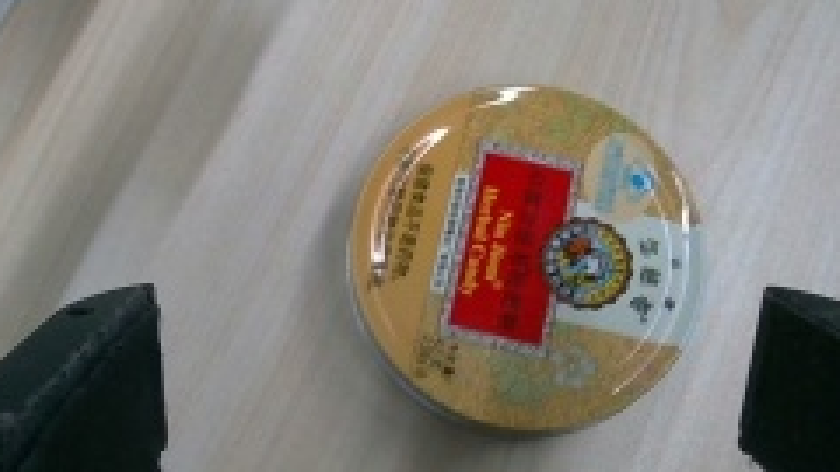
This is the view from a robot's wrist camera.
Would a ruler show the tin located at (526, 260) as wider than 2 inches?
Yes.
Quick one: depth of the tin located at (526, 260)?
Around 149 millimetres.
